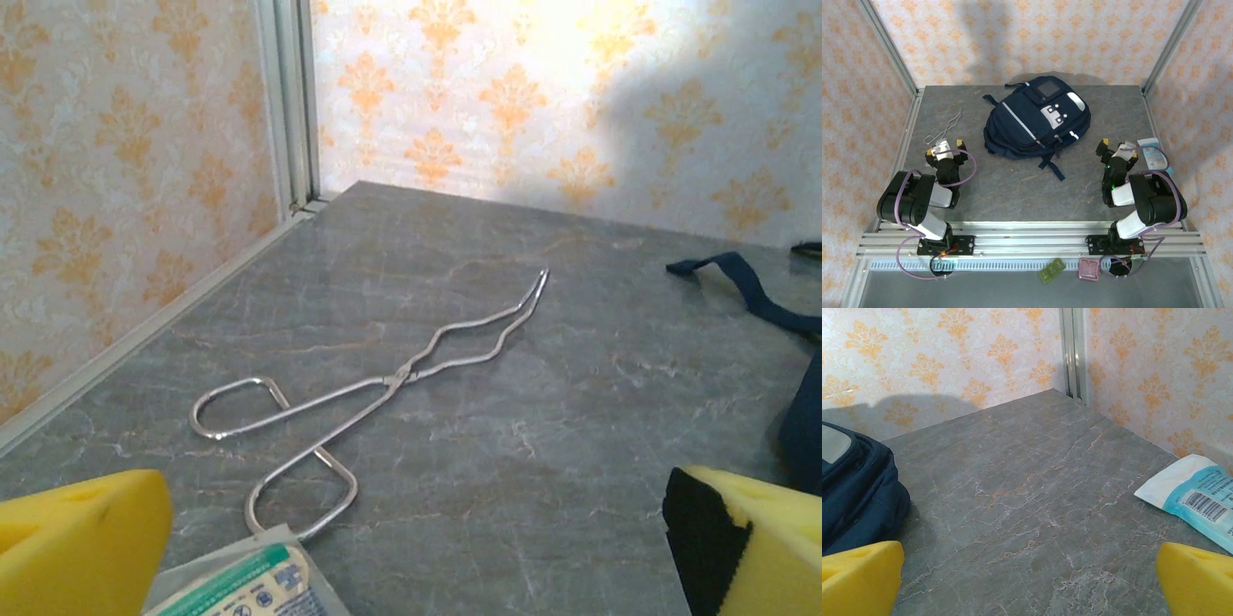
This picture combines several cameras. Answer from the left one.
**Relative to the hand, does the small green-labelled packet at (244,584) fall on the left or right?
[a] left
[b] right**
[a] left

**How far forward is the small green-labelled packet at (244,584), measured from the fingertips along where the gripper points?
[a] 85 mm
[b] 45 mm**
[b] 45 mm

